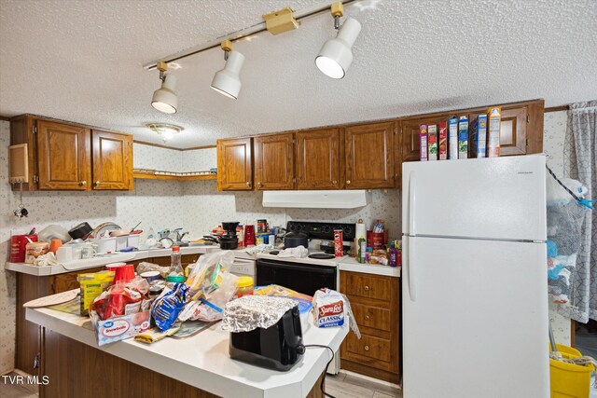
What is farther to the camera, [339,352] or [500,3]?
[339,352]

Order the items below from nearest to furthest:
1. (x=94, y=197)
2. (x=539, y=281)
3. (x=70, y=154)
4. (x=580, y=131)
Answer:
(x=539, y=281), (x=580, y=131), (x=70, y=154), (x=94, y=197)

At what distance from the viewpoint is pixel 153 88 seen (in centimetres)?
185

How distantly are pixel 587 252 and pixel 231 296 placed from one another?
2.62 m

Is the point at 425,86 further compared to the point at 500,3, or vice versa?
the point at 425,86

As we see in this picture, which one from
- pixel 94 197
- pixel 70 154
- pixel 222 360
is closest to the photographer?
pixel 222 360

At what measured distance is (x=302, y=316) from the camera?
3.85 feet

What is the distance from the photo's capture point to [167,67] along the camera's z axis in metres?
1.50

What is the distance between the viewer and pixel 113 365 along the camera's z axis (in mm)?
1190

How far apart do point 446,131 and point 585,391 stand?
194 cm

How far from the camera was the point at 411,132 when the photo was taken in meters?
2.41

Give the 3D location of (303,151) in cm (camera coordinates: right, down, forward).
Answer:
(5, -50, 289)

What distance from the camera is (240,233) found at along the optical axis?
3342mm

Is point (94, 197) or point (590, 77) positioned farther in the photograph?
point (94, 197)

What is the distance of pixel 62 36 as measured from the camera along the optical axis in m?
1.25

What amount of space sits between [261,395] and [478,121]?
2097mm

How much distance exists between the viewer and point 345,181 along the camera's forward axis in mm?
2707

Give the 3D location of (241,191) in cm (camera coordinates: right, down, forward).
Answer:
(-75, -10, 361)

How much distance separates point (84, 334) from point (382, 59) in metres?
1.85

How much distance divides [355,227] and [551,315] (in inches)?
68.2

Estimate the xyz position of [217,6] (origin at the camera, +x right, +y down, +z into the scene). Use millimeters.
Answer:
(-308, -736, 1057)

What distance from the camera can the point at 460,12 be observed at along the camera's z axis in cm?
110

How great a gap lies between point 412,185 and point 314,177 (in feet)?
3.60
